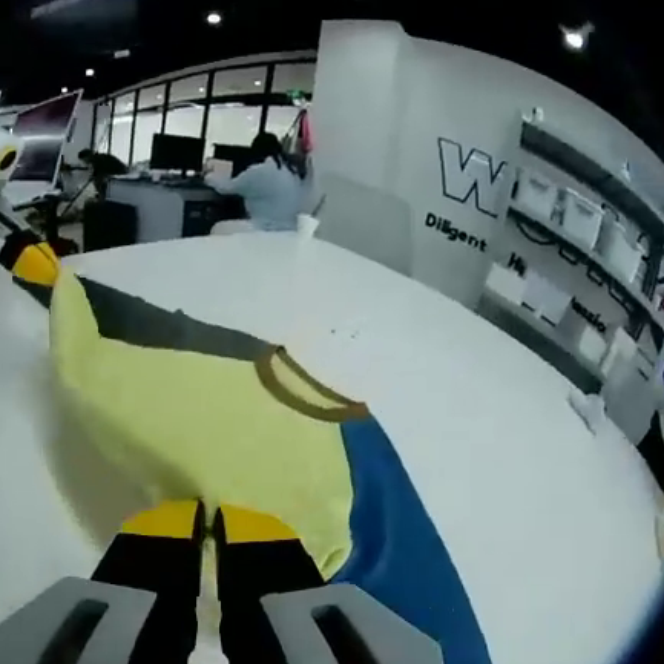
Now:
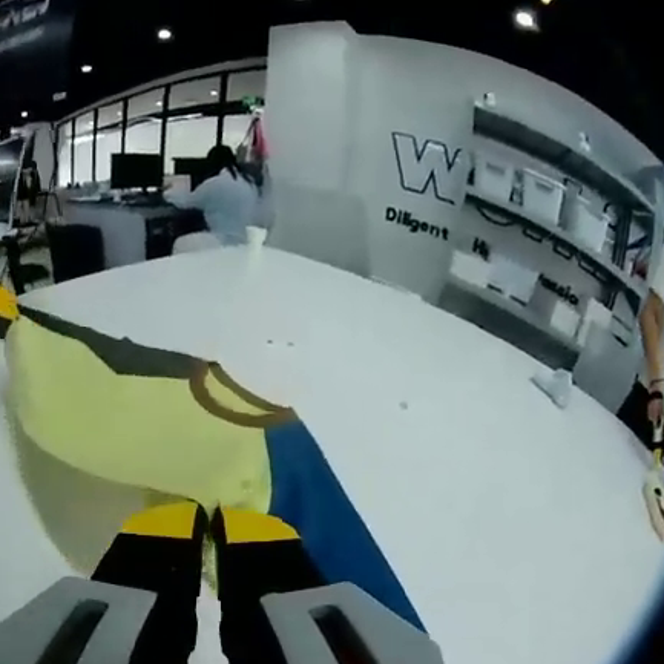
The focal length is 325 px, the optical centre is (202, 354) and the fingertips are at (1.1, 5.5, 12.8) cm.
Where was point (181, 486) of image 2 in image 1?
[250, 479]
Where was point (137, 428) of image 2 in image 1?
[200, 413]
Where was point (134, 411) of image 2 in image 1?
[196, 393]
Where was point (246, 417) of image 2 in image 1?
[317, 410]
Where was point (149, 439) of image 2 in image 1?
[215, 426]
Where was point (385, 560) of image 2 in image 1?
[460, 581]
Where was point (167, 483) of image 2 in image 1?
[235, 474]
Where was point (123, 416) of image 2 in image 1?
[184, 397]
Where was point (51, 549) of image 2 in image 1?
[76, 537]
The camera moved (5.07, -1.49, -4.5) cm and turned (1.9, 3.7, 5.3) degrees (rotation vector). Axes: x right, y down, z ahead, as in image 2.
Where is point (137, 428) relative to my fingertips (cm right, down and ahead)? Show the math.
In image 1: (200, 413)
Lens distortion: small
With the camera's turn undone = (200, 413) rotated by (-1.9, -3.7, -5.3) degrees = (185, 425)
Disparity in x = 185 - 137 = 48 px
Pixels from centre = 185 - 202 = -17 px
Depth = (focal length * move right - pixels from centre * move ahead) / disparity = (325 * 5.07 - (-17) * (-4.5)) / 48 = (1647.75 - 76.5) / 48 = 1571.25 / 48 = 32.7 cm
Right of the camera: about -6.8 cm
Down from the camera: about 7.7 cm
From the fingertips = (right, down, depth) - fingertips = (-6.8, 7.7, 32.7) - (1.1, 5.5, 12.8) = (-7.9, 2.2, 19.9) cm
Is that point where the fingertips would close? no
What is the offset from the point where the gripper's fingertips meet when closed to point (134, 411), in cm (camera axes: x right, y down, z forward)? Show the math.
In image 1: (196, 393)
Lens distortion: small
With the camera's turn undone = (196, 393) rotated by (-1.9, -3.7, -5.3) degrees = (179, 405)
Disparity in x = 179 - 134 = 45 px
Pixels from centre = 179 - 202 = -23 px
Depth = (focal length * move right - pixels from centre * move ahead) / disparity = (325 * 5.07 - (-23) * (-4.5)) / 45 = (1647.75 - 103.5) / 45 = 1544.25 / 45 = 34.3 cm
Right of the camera: about -7.4 cm
Down from the camera: about 6.2 cm
From the fingertips = (right, down, depth) - fingertips = (-7.4, 6.2, 34.3) - (1.1, 5.5, 12.8) = (-8.5, 0.7, 21.5) cm
Is that point where the fingertips would close? no
